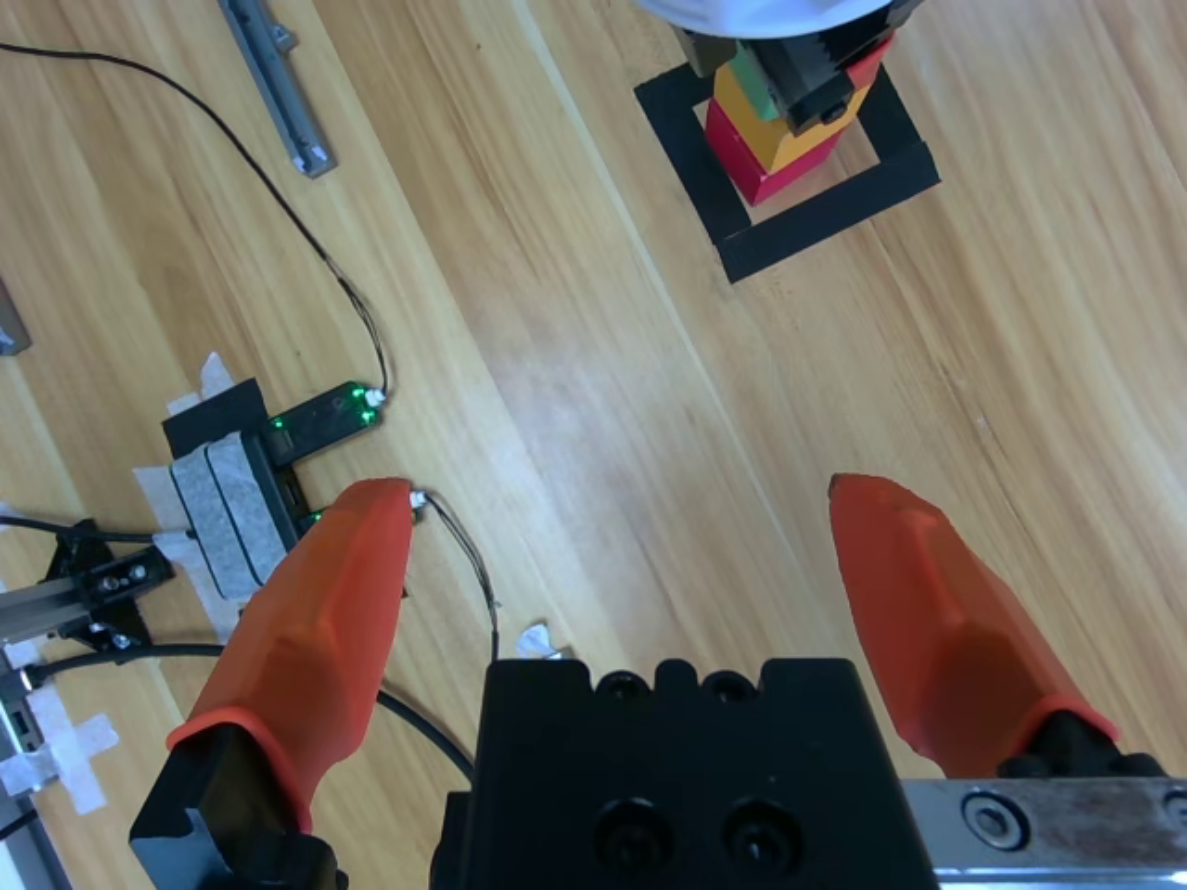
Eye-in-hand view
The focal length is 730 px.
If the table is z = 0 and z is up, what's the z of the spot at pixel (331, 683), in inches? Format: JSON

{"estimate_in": 10}

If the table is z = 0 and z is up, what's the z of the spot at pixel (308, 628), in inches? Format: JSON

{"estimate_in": 10}

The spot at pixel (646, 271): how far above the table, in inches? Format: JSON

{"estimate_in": 0}

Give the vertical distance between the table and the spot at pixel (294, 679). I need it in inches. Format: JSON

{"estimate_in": 10}

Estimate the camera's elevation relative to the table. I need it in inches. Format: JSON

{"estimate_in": 13}

